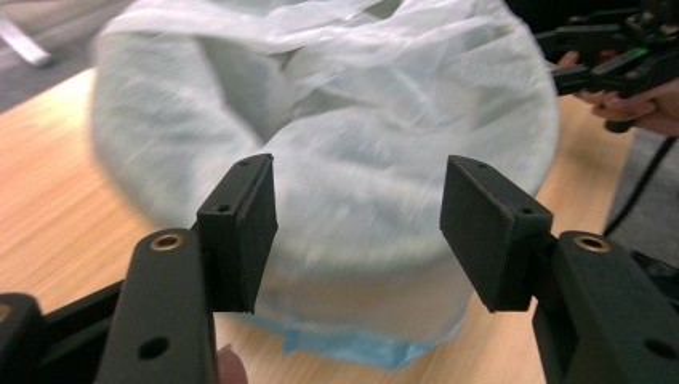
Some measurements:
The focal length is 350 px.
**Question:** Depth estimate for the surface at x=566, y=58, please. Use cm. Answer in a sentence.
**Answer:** The range from the camera to the surface at x=566, y=58 is 33.5 cm.

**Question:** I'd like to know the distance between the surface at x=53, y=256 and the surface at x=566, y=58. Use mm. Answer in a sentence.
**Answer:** The surface at x=53, y=256 and the surface at x=566, y=58 are 509 mm apart.

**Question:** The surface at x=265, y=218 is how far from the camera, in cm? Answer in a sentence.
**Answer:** The surface at x=265, y=218 sits 9.6 cm from the camera.

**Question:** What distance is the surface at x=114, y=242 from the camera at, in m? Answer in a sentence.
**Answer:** From where the picture was taken, the surface at x=114, y=242 is about 0.314 m away.

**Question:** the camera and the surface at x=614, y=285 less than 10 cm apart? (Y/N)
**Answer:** Y.

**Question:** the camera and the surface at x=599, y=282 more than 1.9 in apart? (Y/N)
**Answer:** Y.

